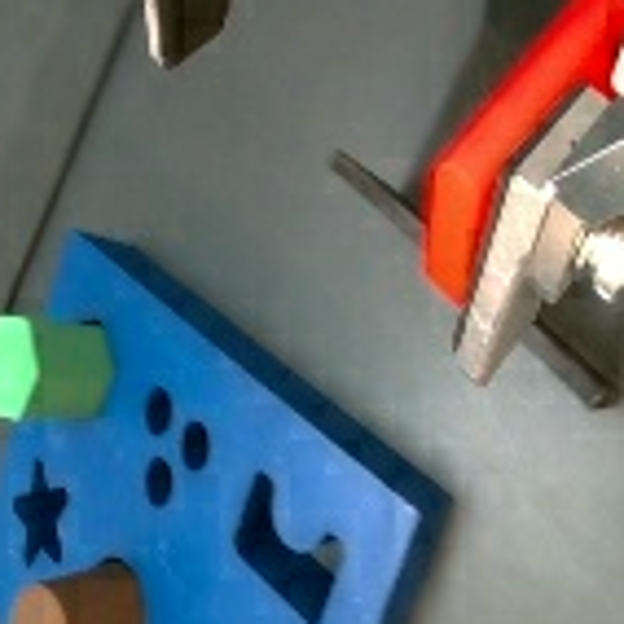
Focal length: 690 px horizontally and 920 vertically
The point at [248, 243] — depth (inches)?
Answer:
about 15.1 inches
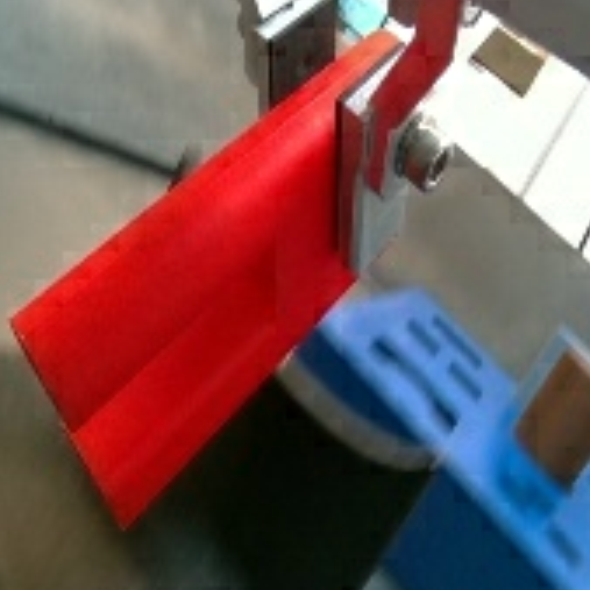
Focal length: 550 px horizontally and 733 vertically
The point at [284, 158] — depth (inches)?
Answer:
about 5.0 inches
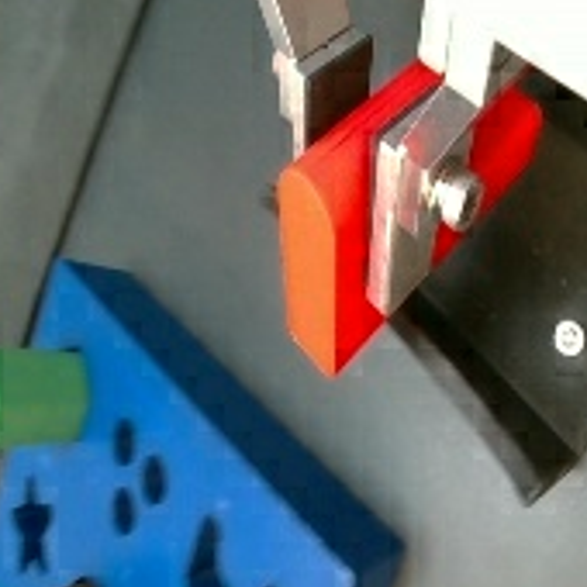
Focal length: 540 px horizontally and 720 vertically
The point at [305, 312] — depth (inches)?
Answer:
about 6.0 inches
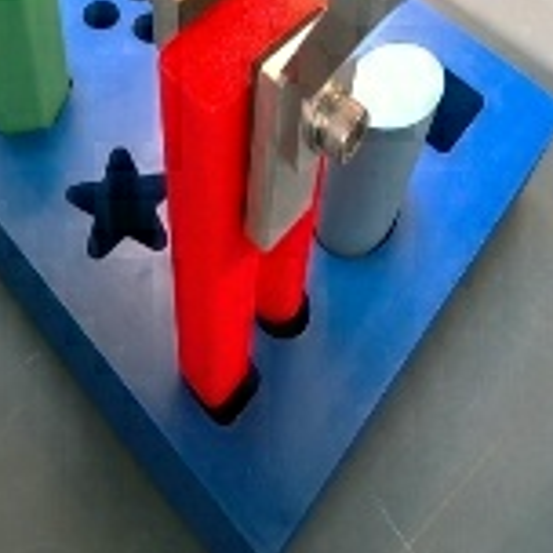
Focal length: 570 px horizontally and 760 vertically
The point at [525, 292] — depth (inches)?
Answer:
about 12.1 inches
